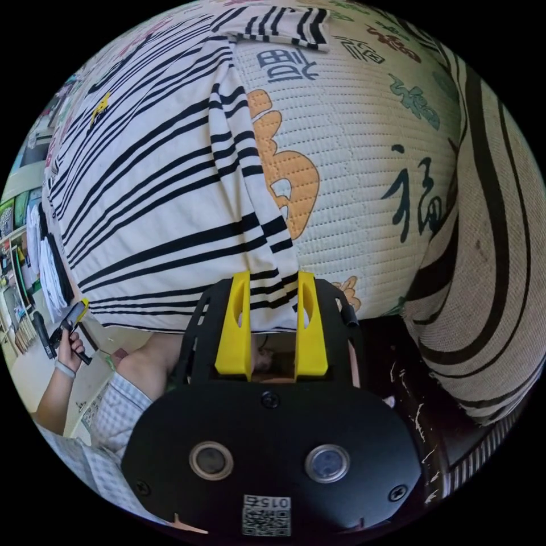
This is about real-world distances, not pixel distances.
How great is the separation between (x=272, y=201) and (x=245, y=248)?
0.196ft

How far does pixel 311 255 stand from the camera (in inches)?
7.25

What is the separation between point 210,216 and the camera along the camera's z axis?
167 mm

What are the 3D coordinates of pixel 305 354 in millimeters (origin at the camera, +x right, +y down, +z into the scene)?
(14, 33, 65)

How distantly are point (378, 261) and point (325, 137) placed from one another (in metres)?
0.161

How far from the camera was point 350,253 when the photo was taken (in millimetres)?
180

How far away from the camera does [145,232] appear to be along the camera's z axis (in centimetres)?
18.2

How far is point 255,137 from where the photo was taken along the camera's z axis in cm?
13.5

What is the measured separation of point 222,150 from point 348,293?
22.6 cm

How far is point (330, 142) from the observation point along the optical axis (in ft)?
0.429

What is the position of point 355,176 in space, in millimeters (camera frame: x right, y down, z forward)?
(90, -112, 142)

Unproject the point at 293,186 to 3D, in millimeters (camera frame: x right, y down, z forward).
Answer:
(21, -98, 155)

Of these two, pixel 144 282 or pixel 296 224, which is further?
pixel 144 282

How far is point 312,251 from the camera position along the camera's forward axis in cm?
18.2

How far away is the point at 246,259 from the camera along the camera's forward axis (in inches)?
7.21

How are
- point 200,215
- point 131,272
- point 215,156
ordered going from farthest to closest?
point 131,272 → point 200,215 → point 215,156

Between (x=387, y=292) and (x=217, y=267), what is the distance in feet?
0.784

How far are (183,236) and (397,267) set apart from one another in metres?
0.286

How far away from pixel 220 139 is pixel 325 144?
110mm

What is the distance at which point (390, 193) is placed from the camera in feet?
0.471

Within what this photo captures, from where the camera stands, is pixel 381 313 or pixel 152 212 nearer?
pixel 152 212

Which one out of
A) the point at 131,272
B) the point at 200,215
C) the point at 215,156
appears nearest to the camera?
the point at 215,156
